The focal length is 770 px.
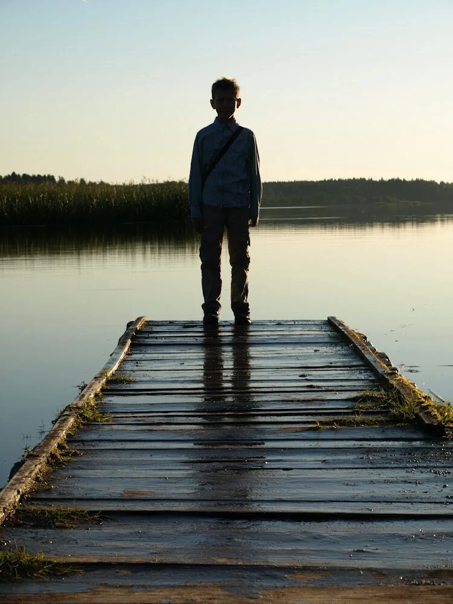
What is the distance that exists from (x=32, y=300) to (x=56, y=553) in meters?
10.1

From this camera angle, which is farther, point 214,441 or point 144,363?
point 144,363

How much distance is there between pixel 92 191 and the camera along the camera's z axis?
1070 inches

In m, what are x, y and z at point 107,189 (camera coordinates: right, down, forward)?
(-4.31, -4.05, 27.83)

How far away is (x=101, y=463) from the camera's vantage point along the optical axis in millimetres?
3254

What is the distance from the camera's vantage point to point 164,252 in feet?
62.7

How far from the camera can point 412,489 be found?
2.89 metres

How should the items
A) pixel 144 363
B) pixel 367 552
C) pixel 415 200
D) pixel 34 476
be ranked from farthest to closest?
pixel 415 200, pixel 144 363, pixel 34 476, pixel 367 552

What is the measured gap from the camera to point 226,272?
15523 mm

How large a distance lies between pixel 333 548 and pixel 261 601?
0.38 meters

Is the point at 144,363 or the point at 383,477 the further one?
the point at 144,363

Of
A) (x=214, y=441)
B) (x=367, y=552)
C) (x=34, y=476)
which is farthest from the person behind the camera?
(x=214, y=441)

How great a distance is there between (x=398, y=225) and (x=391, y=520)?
32.1 metres

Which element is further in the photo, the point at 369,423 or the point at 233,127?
the point at 233,127

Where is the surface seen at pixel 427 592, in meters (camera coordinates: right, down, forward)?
(0.56, 0.81, 2.15)

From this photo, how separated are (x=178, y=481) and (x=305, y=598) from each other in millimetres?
973

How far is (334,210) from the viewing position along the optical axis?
61406 mm

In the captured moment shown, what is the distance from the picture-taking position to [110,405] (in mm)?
4305

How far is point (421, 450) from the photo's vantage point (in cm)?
337

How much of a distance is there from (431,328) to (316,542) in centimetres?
744

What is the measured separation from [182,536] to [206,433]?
118 centimetres

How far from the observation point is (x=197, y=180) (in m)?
6.33

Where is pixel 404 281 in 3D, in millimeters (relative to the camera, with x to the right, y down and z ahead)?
(3330, -389, 14359)
